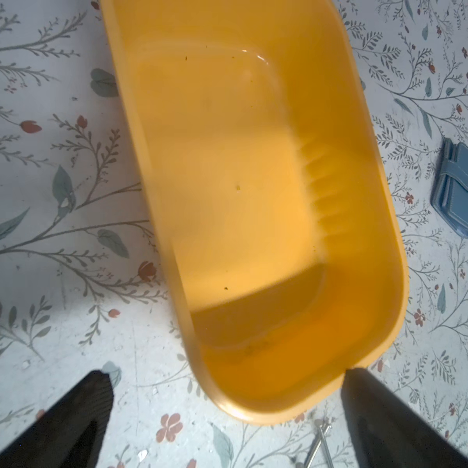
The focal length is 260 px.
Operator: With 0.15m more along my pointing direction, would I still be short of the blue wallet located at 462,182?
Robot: Yes
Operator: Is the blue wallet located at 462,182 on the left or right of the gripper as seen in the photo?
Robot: Right
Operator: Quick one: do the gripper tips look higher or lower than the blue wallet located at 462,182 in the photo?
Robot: Lower
